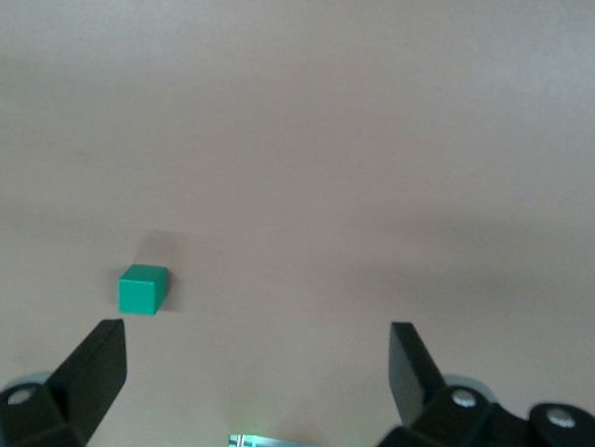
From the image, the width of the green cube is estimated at 6.3 cm.
